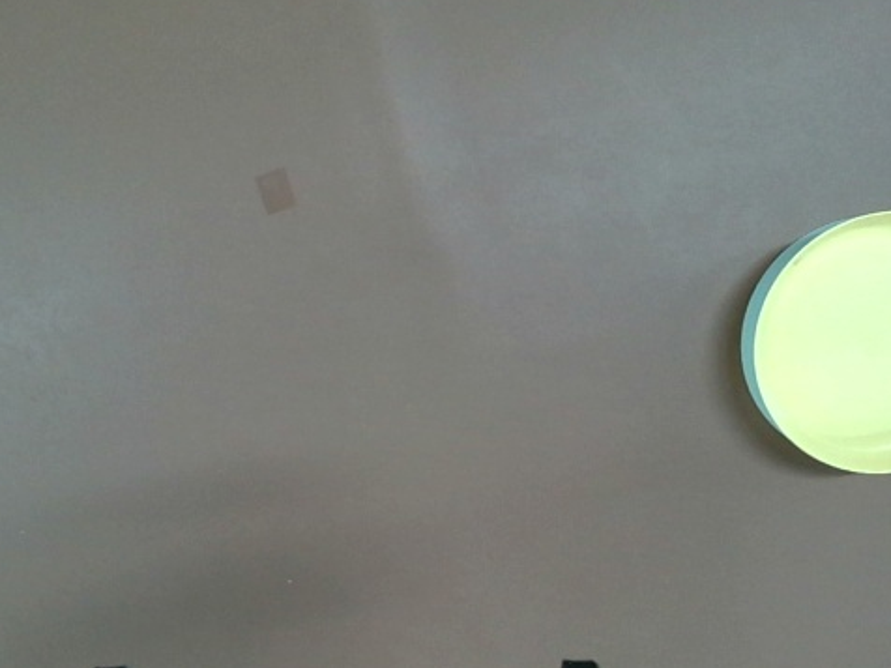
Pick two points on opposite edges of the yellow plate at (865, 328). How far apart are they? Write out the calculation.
Real size: about 18.8 cm
Edges: (864, 216), (864, 472)
Size in pixels = 472 - 216 = 256 px
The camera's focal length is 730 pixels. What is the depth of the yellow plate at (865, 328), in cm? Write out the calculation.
Depth = focal length * real size / size in pixels = 730 * 18.8 / 256 = 53.6 cm
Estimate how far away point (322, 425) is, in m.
0.564
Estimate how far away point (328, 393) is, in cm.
56.0
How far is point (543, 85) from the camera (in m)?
0.523
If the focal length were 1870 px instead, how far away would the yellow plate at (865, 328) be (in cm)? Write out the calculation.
Depth = focal length * real size / size in pixels = 1870 * 18.8 / 256 = 137.3 cm
